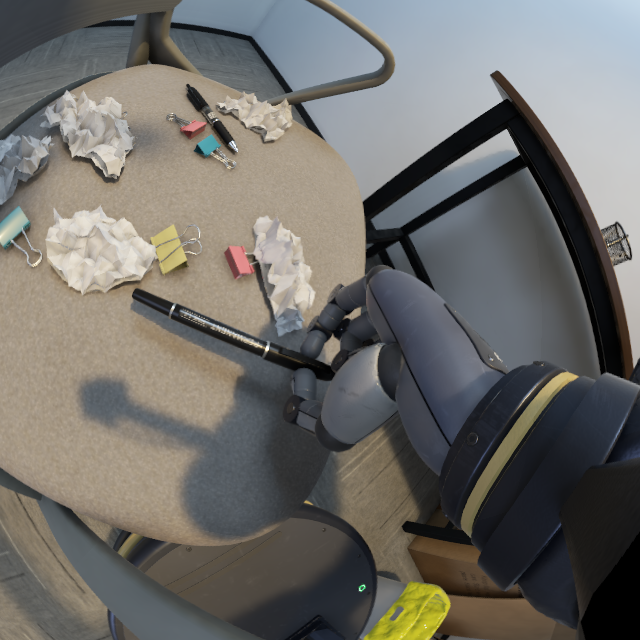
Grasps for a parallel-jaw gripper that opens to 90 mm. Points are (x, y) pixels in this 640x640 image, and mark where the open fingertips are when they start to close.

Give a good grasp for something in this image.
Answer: [[237, 286], [307, 252]]

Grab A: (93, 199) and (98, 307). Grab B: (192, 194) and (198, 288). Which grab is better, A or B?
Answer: A

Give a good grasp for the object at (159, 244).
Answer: [[103, 298], [111, 205]]

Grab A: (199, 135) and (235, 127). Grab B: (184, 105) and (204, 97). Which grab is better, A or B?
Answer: B

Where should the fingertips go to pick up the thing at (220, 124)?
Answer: [[197, 117], [218, 115]]

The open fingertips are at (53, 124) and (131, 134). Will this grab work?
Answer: No

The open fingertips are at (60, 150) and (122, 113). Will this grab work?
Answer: Yes

